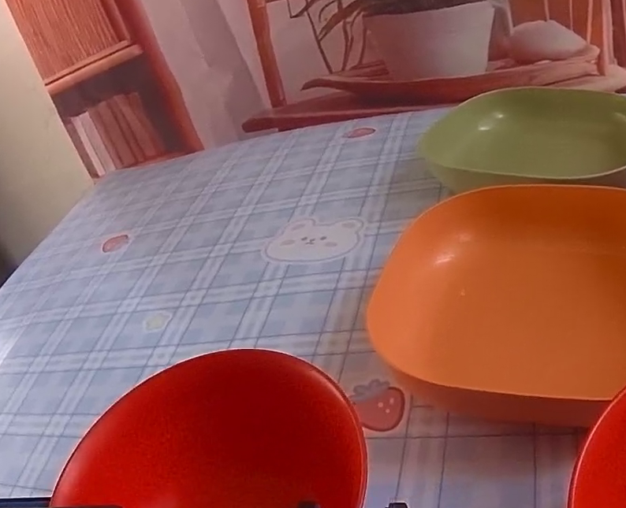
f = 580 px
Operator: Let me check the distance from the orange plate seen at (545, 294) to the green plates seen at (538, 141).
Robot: I'd say 170 millimeters.
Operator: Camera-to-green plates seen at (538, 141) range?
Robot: The camera is 391 millimeters from the green plates seen at (538, 141).
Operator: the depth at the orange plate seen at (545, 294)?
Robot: It's 263 millimeters away.
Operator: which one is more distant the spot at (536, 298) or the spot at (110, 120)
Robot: The spot at (110, 120) lies farther out.
